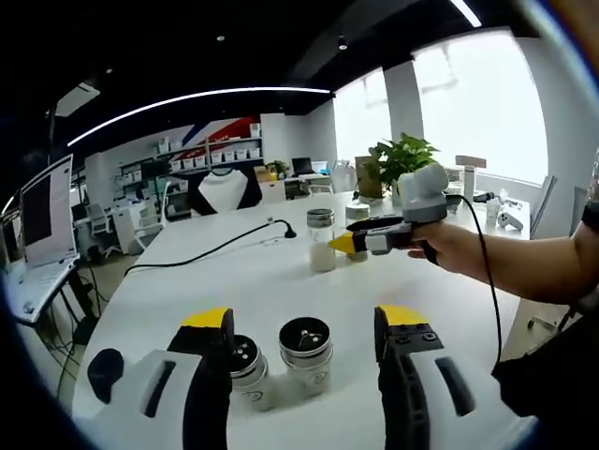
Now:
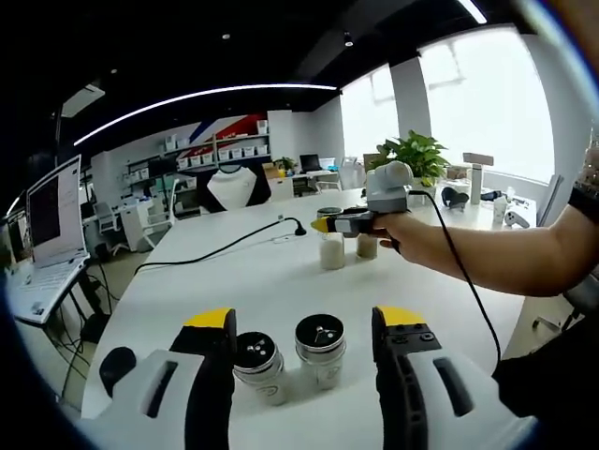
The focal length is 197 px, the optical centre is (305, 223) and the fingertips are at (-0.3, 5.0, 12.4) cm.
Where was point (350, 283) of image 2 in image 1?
[339, 285]
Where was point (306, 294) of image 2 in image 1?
[295, 297]
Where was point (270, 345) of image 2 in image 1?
[253, 349]
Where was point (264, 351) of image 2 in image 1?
[246, 354]
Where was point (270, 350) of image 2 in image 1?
[252, 353]
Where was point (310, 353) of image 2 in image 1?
[294, 358]
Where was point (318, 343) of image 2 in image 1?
[302, 347]
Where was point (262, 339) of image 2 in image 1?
[245, 343]
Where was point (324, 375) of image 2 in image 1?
[311, 380]
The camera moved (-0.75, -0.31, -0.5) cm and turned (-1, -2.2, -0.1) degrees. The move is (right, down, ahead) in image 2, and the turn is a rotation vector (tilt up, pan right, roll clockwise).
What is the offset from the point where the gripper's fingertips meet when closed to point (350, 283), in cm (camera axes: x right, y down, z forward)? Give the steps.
Same point in image 1: (339, 285)
Lens distortion: small
With the camera's turn undone = (339, 285) rotated by (1, 2.2, 0.1) degrees = (347, 282)
Disparity in x = 347 - 350 = -3 px, too small to triangulate
Depth by eye ≈ 35.3 cm
Right of the camera ≈ 8.4 cm
Down from the camera ≈ 11.3 cm
Offset = (right, down, depth) - fingertips = (8.4, 11.3, 35.3) - (-0.3, 5.0, 12.4) = (8.7, 6.3, 22.9) cm
Is that point where the fingertips would close? no
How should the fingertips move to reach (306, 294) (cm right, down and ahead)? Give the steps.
Same point in image 1: (295, 297)
Lens distortion: small
With the camera's turn undone = (295, 297) rotated by (1, 2.2, 0.1) degrees = (302, 293)
Disparity in x = 302 - 306 = -4 px, too small to triangulate
Depth by eye ≈ 33.4 cm
Right of the camera ≈ 0.1 cm
Down from the camera ≈ 12.7 cm
Offset = (right, down, depth) - fingertips = (0.1, 12.7, 33.4) - (-0.3, 5.0, 12.4) = (0.4, 7.7, 21.0) cm
Is that point where the fingertips would close? no
